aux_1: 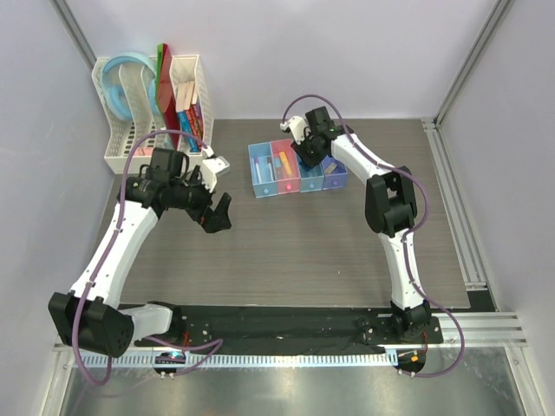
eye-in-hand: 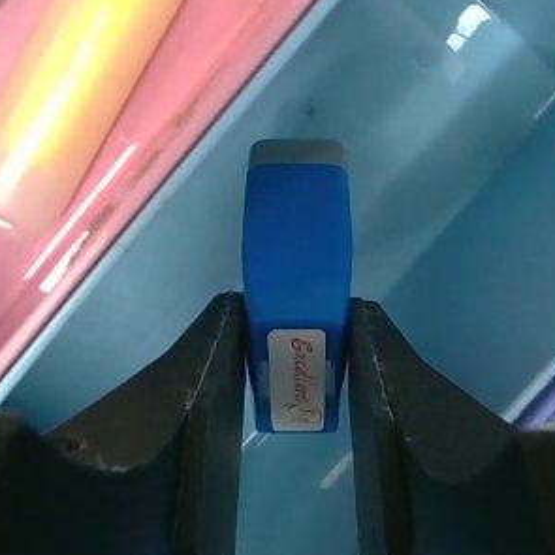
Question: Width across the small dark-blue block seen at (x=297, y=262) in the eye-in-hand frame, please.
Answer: Looks like 0.018 m.

